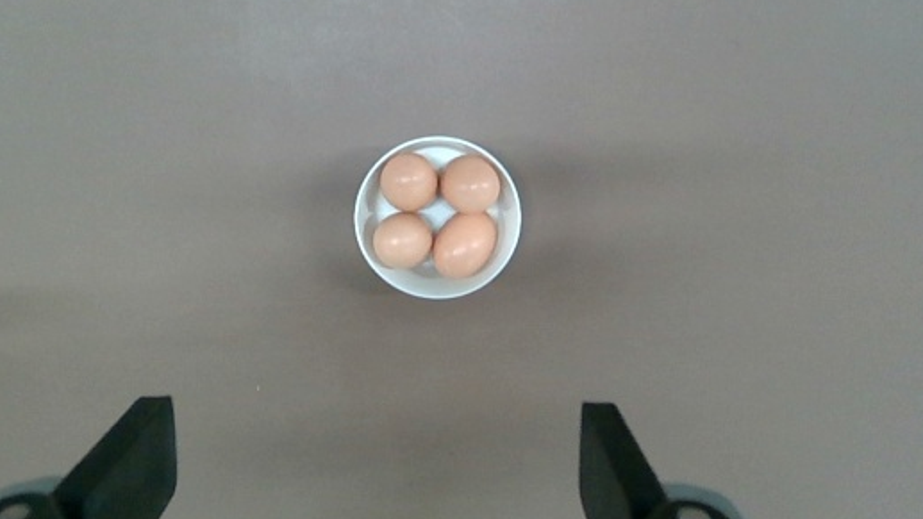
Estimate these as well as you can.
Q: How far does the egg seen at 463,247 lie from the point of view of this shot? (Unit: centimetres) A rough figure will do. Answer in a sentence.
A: That's 49 centimetres.
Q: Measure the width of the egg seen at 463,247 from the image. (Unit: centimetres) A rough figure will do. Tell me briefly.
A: Approximately 4 centimetres.
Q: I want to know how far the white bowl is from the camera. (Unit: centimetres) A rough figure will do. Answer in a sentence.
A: The camera is 51 centimetres from the white bowl.
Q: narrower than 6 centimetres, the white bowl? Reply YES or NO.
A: NO
